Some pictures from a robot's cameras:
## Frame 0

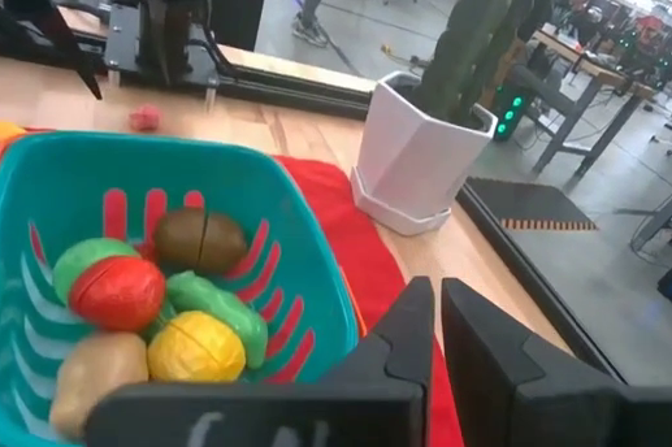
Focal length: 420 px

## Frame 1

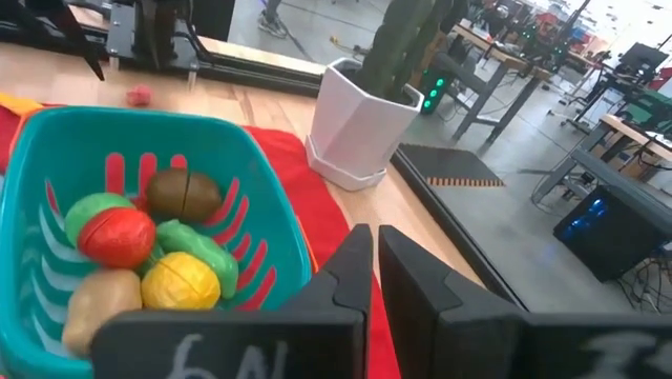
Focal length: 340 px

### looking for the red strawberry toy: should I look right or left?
left

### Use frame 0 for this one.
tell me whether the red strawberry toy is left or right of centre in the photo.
left

